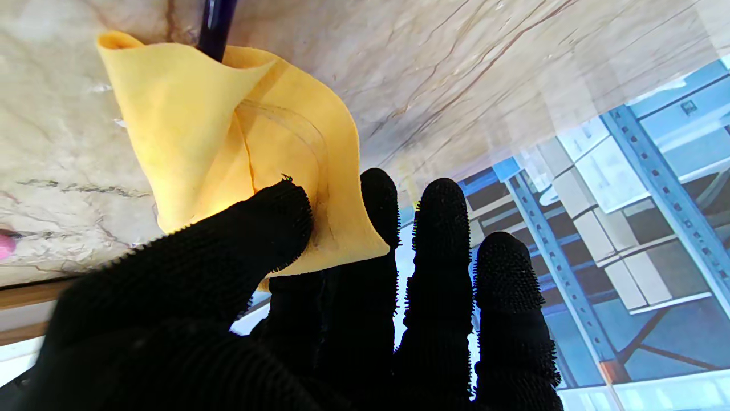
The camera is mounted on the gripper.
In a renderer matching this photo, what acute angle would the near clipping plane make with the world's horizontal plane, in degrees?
~78 deg

